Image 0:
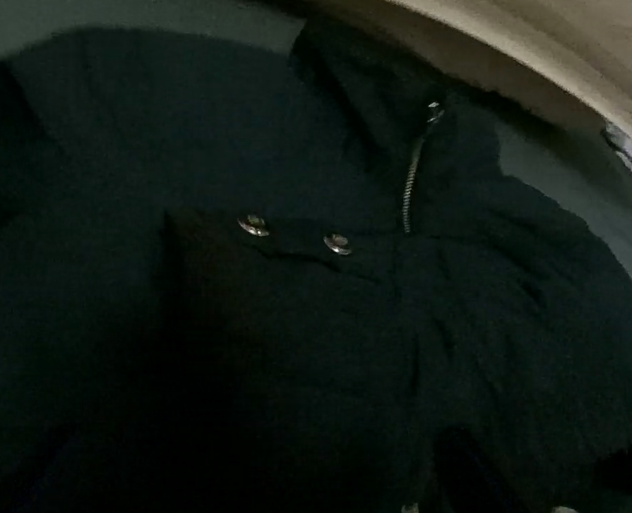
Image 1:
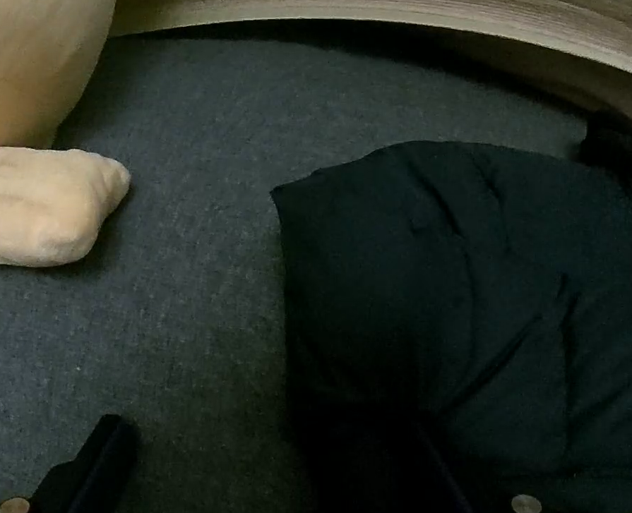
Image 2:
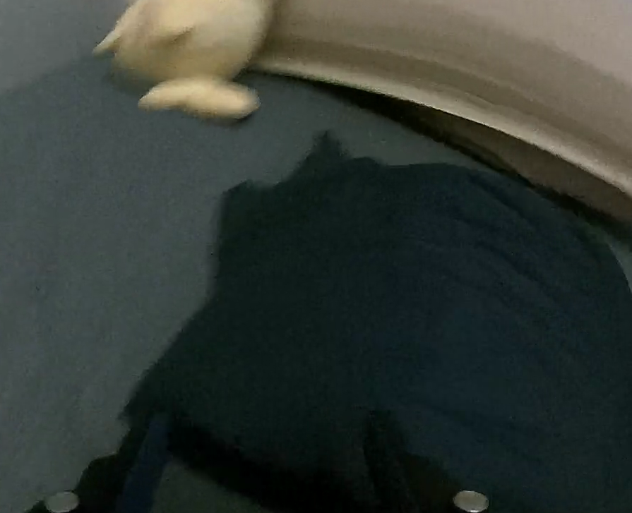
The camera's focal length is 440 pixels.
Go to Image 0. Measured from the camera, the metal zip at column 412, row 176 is 9.8 in away.
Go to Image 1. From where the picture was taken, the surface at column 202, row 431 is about 4.5 in away.
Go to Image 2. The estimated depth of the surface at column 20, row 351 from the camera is 7.3 in.
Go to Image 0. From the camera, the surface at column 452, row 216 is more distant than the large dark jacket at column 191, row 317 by 4.1 in.
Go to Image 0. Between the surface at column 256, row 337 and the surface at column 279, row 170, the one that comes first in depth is the surface at column 256, row 337.
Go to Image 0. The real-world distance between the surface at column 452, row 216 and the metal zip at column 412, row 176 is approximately 1.3 in.
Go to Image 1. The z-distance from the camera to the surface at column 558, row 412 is 4.4 in.
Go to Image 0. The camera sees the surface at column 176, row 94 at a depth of 7.9 in.
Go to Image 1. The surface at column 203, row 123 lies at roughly 8.2 in from the camera.
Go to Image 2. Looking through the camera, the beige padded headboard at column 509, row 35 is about 20.8 in away.
